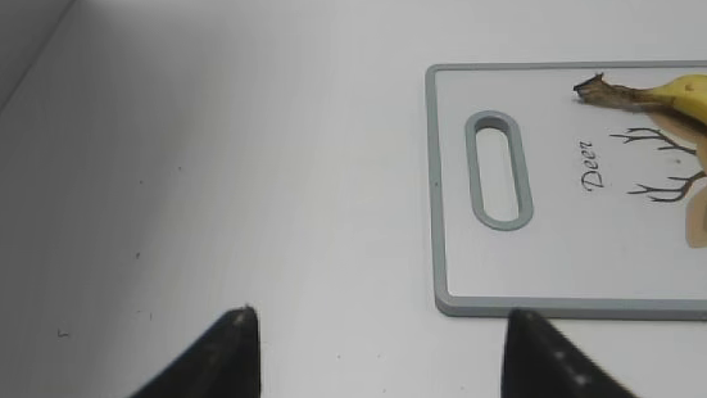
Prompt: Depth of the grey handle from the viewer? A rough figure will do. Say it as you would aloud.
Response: Four hundred seventy-five millimetres.

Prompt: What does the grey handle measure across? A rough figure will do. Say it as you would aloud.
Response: Thirty-nine millimetres.

